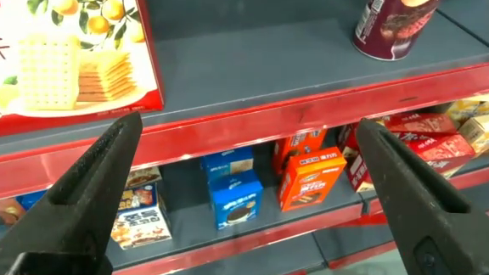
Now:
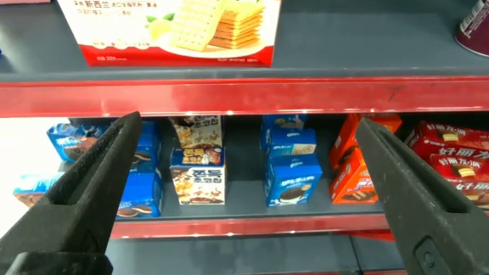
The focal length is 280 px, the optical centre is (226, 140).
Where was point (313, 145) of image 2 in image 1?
[250, 160]
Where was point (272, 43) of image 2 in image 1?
[154, 87]
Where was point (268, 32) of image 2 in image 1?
[145, 77]
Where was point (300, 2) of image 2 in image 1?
[195, 22]
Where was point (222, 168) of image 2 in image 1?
[156, 207]
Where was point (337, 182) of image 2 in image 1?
[281, 191]
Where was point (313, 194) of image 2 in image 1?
[262, 207]
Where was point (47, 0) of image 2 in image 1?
out of view
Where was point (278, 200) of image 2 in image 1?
[226, 222]
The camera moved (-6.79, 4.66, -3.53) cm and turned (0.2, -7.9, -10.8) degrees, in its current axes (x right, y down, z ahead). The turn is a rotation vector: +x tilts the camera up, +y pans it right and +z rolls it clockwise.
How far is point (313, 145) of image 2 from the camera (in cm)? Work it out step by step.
In image 1: (250, 160)
Lens distortion: small
With the camera's turn undone = (250, 160) rotated by (-0.2, 7.9, 10.8) degrees = (285, 169)
Parallax in x = 285 - 313 = -28 px
Pixels from centre = 285 - 226 = 59 px
Depth = (focal length * move right - pixels from centre * move ahead) / parallax = (280 * (-6.79) - 59 * (-3.53)) / (-28) = (-1901.2 - (-208.27)) / (-28) = -1692.93 / (-28) = 60.5 cm
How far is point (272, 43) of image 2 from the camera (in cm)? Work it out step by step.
In image 1: (154, 87)
Lens distortion: small
With the camera's turn undone = (154, 87) rotated by (-0.2, 7.9, 10.8) degrees = (205, 81)
Parallax in x = 205 - 272 = -67 px
Pixels from centre = 205 - 226 = -21 px
Depth = (focal length * move right - pixels from centre * move ahead) / parallax = (280 * (-6.79) - (-21) * (-3.53)) / (-67) = (-1901.2 - 74.13) / (-67) = -1975.33 / (-67) = 29.5 cm
